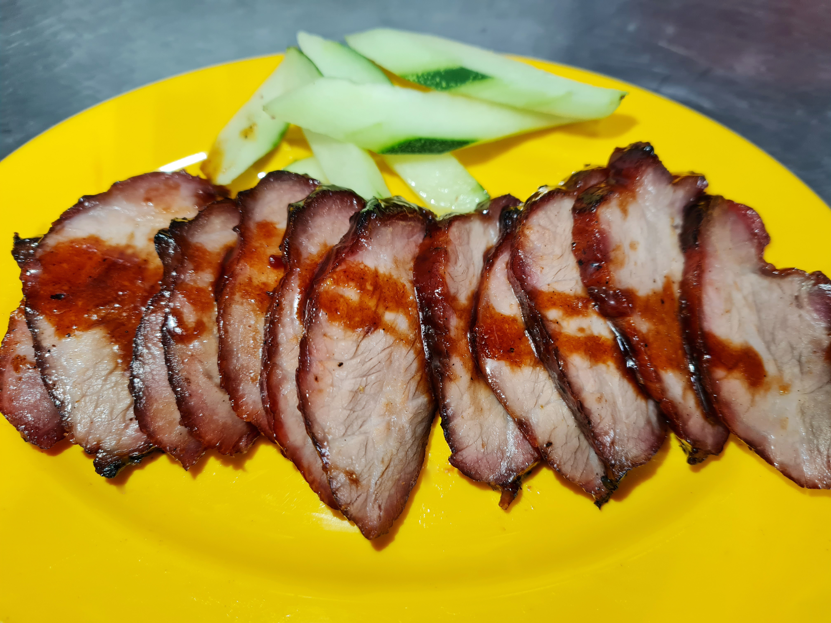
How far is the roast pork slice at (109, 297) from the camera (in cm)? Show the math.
Endpoints: (181, 171), (99, 473)
True size ≈ 8.2 cm
Size in the image = √((181 − 99)² + (473 − 171)²) = 313 px
Focal length ≈ 620 px
Distance from the camera = focal length × true size ÷ size in the image = 620 × 8.2 ÷ 313 = 16.2 cm
